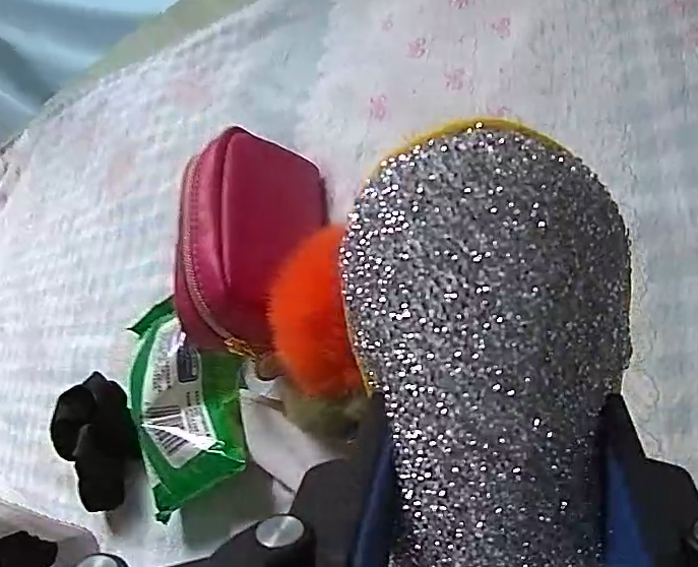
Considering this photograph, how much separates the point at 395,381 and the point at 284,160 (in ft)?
0.690

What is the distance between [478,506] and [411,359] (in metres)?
0.027

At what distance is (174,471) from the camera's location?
0.272m

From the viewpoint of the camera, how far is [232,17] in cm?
47.1

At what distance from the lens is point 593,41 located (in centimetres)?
25.1

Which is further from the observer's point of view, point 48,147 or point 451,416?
point 48,147

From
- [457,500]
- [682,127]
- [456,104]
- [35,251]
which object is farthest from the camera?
[35,251]

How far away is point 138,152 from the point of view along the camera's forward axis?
0.466m

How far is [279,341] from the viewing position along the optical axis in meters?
0.225

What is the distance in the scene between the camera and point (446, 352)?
10.3 centimetres

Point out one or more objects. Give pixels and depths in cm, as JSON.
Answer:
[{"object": "pouch", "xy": [243, 233], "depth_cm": 25.8}, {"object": "pompom", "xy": [309, 309], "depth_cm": 21.2}, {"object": "wipes pack", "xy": [187, 405], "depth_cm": 28.7}, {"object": "scrunchie", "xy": [90, 436], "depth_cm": 30.5}]

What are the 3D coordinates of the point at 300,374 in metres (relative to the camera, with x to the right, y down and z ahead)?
(-0.018, 0.032, 0.218)

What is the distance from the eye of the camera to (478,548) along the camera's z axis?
93mm

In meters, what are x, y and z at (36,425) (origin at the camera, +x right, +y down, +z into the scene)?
(-0.244, 0.107, 0.426)

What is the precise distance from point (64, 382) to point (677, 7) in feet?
1.454

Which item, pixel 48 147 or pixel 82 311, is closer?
pixel 82 311

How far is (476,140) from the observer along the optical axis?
0.385 ft

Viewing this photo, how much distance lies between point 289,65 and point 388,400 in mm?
328
